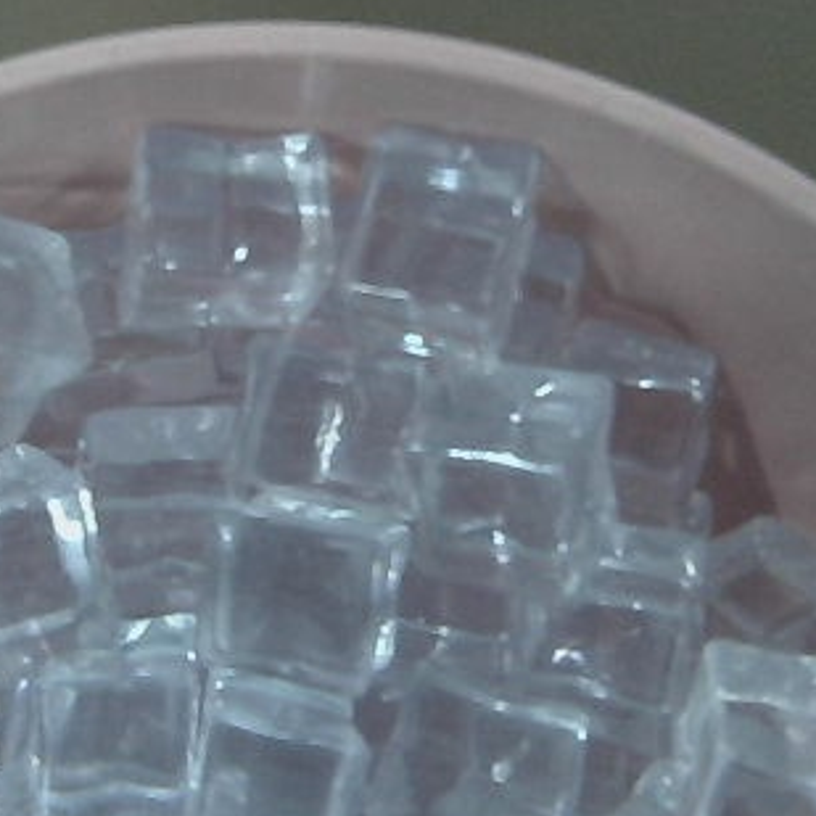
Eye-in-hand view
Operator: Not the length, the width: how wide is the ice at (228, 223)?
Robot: roughly 0.025 metres
